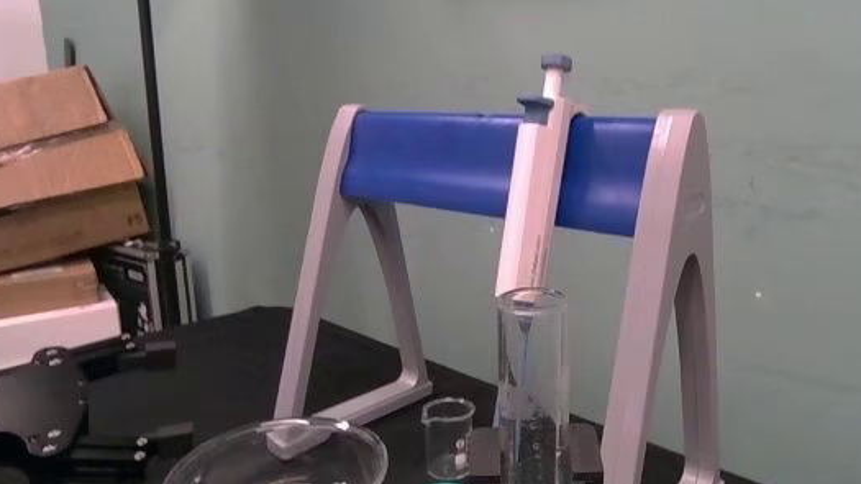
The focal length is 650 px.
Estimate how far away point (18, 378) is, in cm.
36.4
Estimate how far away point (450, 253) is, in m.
1.056
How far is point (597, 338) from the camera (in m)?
0.888
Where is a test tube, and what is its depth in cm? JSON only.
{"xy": [532, 422], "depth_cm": 15.2}
